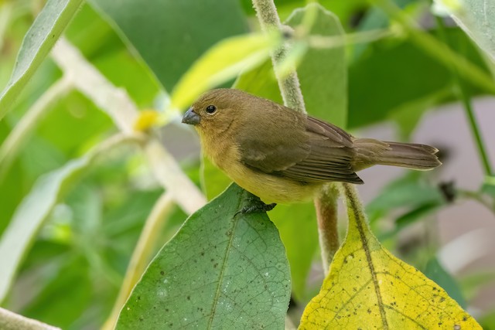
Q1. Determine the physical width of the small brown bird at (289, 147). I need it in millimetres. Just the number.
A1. 37

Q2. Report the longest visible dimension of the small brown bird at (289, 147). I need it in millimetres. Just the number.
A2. 105

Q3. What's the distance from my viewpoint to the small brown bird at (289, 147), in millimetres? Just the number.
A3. 433

